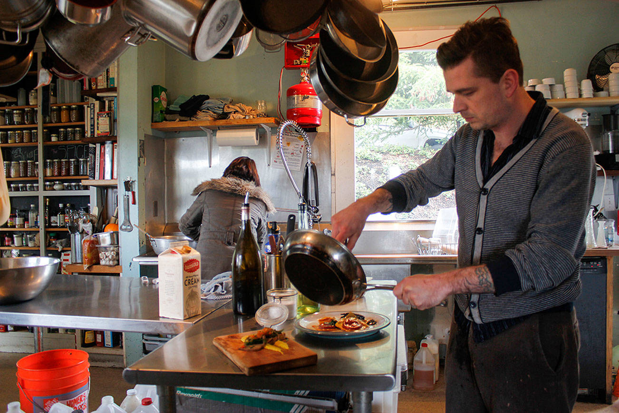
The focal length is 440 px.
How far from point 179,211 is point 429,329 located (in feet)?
8.20

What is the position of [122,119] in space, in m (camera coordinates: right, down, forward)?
(-1.59, -0.74, 3.77)

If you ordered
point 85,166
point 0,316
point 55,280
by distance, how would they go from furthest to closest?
point 85,166 > point 55,280 > point 0,316

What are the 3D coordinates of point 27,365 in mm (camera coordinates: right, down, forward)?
(-1186, 668, 1866)

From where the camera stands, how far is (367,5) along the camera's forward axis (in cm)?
120

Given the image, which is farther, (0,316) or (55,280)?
(55,280)

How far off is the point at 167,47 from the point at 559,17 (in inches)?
139

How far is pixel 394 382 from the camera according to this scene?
100cm

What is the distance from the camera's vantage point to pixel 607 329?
117 inches

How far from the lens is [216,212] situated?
2881 millimetres

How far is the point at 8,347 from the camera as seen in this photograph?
419cm

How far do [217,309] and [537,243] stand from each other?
3.54 feet

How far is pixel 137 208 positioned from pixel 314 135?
1.66 meters

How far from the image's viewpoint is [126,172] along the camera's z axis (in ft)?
12.4

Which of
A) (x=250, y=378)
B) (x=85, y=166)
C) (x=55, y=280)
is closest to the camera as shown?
(x=250, y=378)

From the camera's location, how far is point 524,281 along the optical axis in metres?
1.18

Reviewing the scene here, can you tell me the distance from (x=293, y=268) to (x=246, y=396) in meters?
0.38

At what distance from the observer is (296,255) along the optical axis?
3.97 ft

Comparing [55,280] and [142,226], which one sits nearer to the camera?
[55,280]

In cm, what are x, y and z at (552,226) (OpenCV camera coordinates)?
(65, 5, 118)

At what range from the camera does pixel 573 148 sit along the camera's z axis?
4.03 feet

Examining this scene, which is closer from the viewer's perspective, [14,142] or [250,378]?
[250,378]

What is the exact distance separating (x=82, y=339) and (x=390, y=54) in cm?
368
